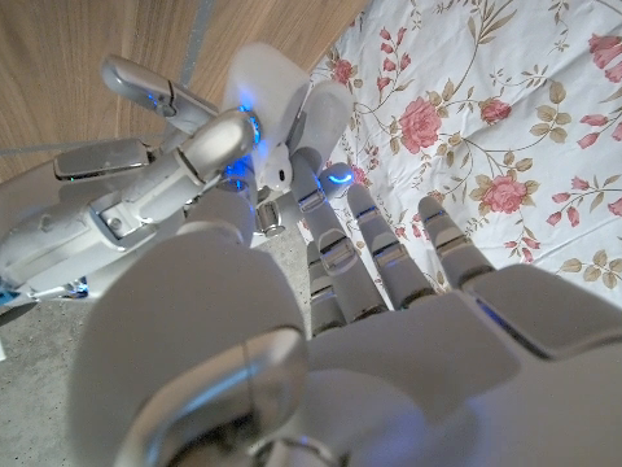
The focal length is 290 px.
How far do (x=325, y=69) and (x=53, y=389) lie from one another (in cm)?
83.3

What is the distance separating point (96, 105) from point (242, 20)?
0.253 meters

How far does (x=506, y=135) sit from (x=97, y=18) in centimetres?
52.9

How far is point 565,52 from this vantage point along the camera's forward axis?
12.98 inches

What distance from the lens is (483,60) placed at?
0.397 metres

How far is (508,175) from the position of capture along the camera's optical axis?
41.5 cm

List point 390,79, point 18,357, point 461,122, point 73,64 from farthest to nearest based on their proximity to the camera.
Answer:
point 18,357
point 390,79
point 461,122
point 73,64

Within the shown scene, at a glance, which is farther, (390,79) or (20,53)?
(390,79)

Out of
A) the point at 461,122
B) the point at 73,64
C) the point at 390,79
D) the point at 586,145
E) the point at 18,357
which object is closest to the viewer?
the point at 586,145

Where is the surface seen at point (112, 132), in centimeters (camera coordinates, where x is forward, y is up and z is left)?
(54.9, 16.3, 35.0)

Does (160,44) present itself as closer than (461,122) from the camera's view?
Yes

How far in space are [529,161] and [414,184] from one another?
0.192 metres

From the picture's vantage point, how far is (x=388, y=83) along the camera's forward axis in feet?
1.708

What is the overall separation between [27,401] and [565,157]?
100.9 cm

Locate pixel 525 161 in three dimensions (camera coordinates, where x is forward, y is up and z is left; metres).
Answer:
(0.395, 0.095, -0.311)

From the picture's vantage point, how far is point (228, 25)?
1.373 ft

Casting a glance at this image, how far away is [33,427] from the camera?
60.6cm

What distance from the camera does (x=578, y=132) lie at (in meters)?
0.342

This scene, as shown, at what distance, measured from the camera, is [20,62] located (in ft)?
1.172

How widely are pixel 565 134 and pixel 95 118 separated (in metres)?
0.692

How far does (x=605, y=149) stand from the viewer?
32.8 centimetres

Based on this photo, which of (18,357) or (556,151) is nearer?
(556,151)

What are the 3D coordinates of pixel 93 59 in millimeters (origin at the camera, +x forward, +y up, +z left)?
(389, 199, 268)
